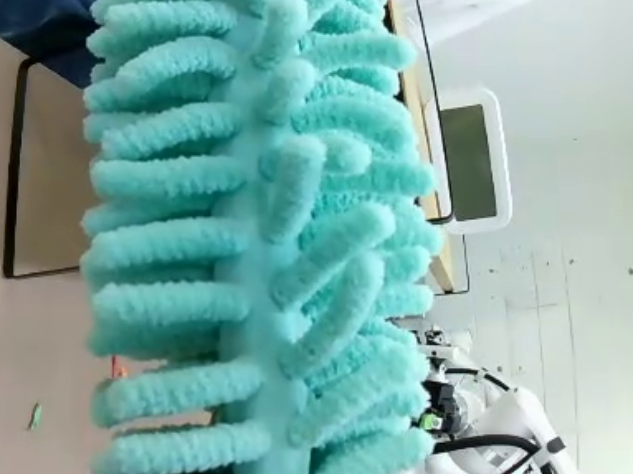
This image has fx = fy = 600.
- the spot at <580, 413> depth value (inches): 143.5
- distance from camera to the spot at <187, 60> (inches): 3.9
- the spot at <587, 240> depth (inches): 155.2
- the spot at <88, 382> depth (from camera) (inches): 22.7
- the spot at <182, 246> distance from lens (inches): 3.7
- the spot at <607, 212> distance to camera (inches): 156.1
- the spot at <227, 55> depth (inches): 4.0
